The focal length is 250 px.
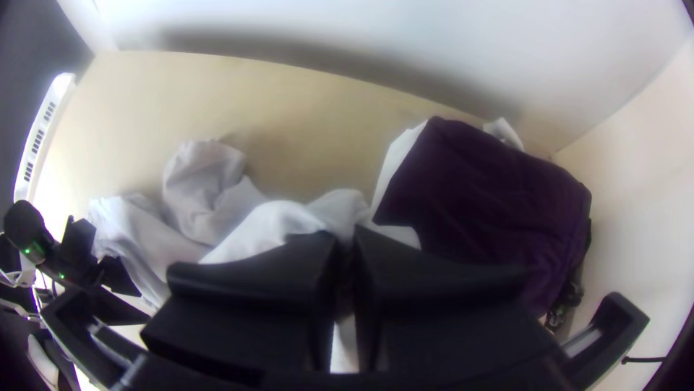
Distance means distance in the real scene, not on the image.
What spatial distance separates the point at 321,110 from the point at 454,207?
0.717 ft

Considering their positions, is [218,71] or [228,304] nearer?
[228,304]

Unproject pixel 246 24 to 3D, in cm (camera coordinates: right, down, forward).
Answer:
(-26.3, -37.0, 53.3)

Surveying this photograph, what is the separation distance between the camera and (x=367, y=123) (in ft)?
1.12

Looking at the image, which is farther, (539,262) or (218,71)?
(218,71)

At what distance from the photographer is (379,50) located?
53.0cm

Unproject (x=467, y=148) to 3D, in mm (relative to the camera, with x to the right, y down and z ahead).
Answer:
(138, -21, 263)

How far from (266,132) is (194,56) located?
0.814ft

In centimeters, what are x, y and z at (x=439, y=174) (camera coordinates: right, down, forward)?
(9.6, 0.9, 25.1)

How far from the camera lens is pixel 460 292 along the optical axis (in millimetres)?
37

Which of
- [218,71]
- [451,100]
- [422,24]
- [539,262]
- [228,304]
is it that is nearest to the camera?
[228,304]

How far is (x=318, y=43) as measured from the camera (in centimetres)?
55.5

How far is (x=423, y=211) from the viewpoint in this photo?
234 millimetres

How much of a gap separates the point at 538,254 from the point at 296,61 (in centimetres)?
68.1

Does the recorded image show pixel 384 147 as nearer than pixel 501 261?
No

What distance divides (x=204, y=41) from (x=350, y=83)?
0.59 m

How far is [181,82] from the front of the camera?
353 mm

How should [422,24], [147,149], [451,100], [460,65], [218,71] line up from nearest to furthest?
[147,149]
[218,71]
[422,24]
[460,65]
[451,100]

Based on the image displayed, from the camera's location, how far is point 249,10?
0.49 meters

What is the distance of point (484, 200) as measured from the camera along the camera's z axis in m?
0.23

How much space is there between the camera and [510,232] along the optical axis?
0.700 feet

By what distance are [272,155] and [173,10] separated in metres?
0.64

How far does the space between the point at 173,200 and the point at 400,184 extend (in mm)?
276
